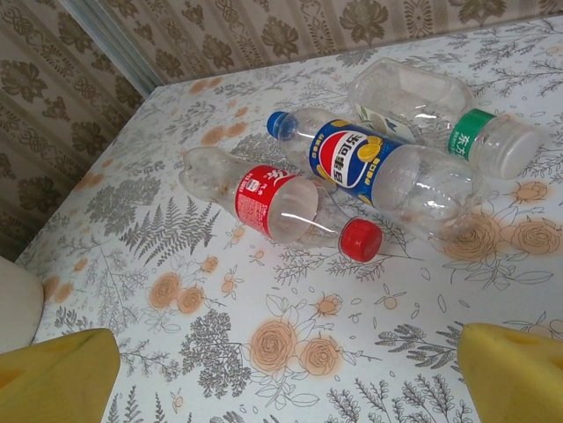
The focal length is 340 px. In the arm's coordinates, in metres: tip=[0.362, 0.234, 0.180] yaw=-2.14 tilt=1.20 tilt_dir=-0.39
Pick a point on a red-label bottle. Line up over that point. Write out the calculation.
Red-label bottle: at (273, 204)
Going straight down, the gripper lands: below the image
Error right in the image ≈ -0.055 m
Error up in the image ≈ 0.152 m
Image right, in the arm's axes = (cos(yaw), sin(yaw)) = (cos(-2.14), sin(-2.14)) = (-0.539, -0.842)
Image up, in the arm's axes = (-sin(yaw), cos(yaw)) = (0.842, -0.539)
Move = error right × image right + error up × image up = -0.055 × (-0.539, -0.842) + 0.152 × (0.842, -0.539) = (0.158, -0.036) m
New position = tip + move = (0.362, 0.234) + (0.158, -0.036) = (0.520, 0.198) m
Distance to move = √(0.158² + (-0.036)²) = 0.162 m
Lined up before moving (within 0.02 m)? 0.162 ≥ 0.02, so no
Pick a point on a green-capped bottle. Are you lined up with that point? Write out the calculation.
Green-capped bottle: at (440, 110)
Going straight down, the gripper lands: below the image
Error right in the image ≈ 0.089 m
Error up in the image ≈ 0.202 m
Image right, in the arm's axes = (cos(yaw), sin(yaw)) = (cos(-2.14), sin(-2.14)) = (-0.539, -0.842)
Image up, in the arm's axes = (-sin(yaw), cos(yaw)) = (0.842, -0.539)
Move = error right × image right + error up × image up = 0.089 × (-0.539, -0.842) + 0.202 × (0.842, -0.539) = (0.122, -0.184) m
New position = tip + move = (0.362, 0.234) + (0.122, -0.184) = (0.484, 0.050) m
Distance to move = √(0.122² + (-0.184)²) = 0.221 m
Lined up (within 0.02 m)? 0.221 ≥ 0.02, so no
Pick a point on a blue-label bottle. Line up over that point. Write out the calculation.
Blue-label bottle: at (378, 172)
Going straight down, the gripper lands: below the image
Error right in the image ≈ 0.031 m
Error up in the image ≈ 0.154 m
Image right, in the arm's axes = (cos(yaw), sin(yaw)) = (cos(-2.14), sin(-2.14)) = (-0.539, -0.842)
Image up, in the arm's axes = (-sin(yaw), cos(yaw)) = (0.842, -0.539)
Move = error right × image right + error up × image up = 0.031 × (-0.539, -0.842) + 0.154 × (0.842, -0.539) = (0.113, -0.109) m
New position = tip + move = (0.362, 0.234) + (0.113, -0.109) = (0.475, 0.125) m
Distance to move = √(0.113² + (-0.109)²) = 0.157 m
Lined up before moving (within 0.02 m)? 0.157 ≥ 0.02, so no
